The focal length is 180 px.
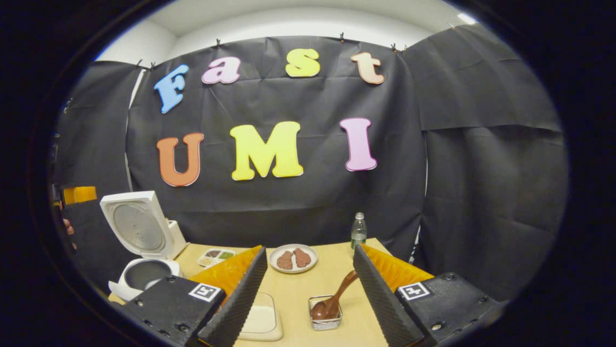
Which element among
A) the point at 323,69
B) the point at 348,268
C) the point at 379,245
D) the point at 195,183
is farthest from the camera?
the point at 323,69

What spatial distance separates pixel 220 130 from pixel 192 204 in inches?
18.21

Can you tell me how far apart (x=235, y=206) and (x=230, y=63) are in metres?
0.931

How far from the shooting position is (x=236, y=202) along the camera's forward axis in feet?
2.637

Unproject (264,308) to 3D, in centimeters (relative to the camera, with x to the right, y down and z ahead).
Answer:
(-13.0, 44.8, 35.2)

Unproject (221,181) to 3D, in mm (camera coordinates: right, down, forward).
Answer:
(-431, 41, 794)

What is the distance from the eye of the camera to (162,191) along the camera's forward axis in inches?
28.35

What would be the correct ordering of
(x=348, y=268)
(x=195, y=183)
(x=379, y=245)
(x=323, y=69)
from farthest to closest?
(x=323, y=69) > (x=195, y=183) > (x=379, y=245) > (x=348, y=268)

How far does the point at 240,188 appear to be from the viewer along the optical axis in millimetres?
811

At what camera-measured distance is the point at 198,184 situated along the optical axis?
77.1 cm

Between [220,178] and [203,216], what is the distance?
25.5cm

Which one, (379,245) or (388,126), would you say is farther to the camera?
(388,126)

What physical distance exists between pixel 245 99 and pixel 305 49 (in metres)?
0.546

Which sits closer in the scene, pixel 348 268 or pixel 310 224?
pixel 348 268

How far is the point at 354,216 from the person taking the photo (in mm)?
877

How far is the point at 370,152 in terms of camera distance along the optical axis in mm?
874

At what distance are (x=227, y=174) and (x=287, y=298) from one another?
0.675 m

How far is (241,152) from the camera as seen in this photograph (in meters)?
0.814

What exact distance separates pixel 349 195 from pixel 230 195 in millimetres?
603

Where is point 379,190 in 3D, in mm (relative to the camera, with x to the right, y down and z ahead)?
(392, 103, 891)

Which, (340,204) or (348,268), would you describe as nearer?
(348,268)

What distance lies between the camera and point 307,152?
853mm

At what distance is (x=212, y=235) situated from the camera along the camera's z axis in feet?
2.563
